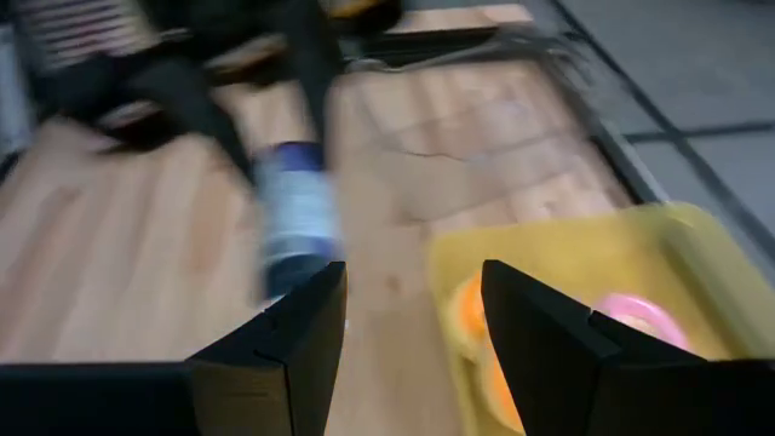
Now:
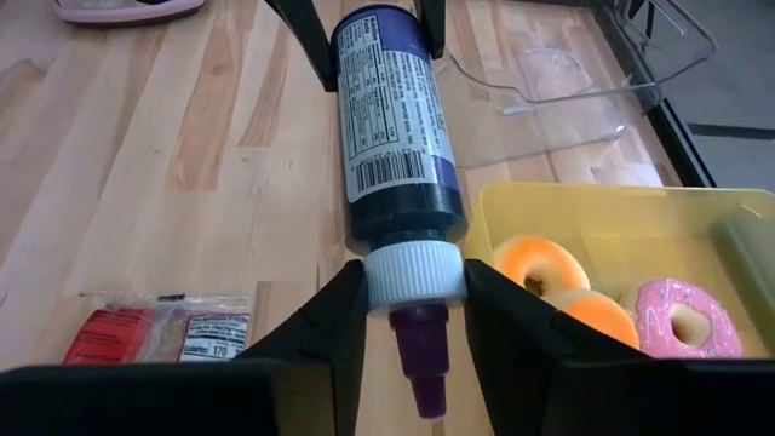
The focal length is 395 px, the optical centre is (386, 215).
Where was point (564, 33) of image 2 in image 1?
[512, 84]
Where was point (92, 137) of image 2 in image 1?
[118, 242]
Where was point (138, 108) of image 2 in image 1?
[153, 212]
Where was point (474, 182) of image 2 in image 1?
[440, 231]
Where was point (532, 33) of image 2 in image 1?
[483, 89]
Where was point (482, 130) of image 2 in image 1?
[443, 184]
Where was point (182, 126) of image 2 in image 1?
[189, 222]
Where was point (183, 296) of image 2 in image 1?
hidden
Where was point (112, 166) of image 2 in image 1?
[135, 264]
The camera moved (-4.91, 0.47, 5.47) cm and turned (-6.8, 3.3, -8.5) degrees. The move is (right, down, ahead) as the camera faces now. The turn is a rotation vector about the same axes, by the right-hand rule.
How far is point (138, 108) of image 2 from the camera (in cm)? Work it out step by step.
Same point in image 1: (153, 212)
Lens distortion: small
Without the rotation = (153, 212) rotated by (6.8, -3.3, 8.5) degrees = (125, 126)
Shift in y = 126 - 108 = 18 px
Pixels from centre = 126 - 215 = -89 px
Depth = (focal length * move down - pixels from centre * move ahead) / shift = (395 * 0.47 - (-89) * 5.47) / 18 = (185.65 - (-486.83)) / 18 = 672.48 / 18 = 37.4 cm
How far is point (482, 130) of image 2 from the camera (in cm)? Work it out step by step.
Same point in image 1: (443, 184)
Lens distortion: small
Without the rotation = (443, 184) rotated by (6.8, -3.3, 8.5) degrees = (428, 144)
Shift in x = 428 - 482 = -54 px
Pixels from centre = 428 - 386 = 42 px
Depth = (focal length * move right - pixels from centre * move ahead) / shift = (395 * (-4.91) - 42 * 5.47) / (-54) = (-1939.45 - 229.74) / (-54) = -2169.19 / (-54) = 40.2 cm
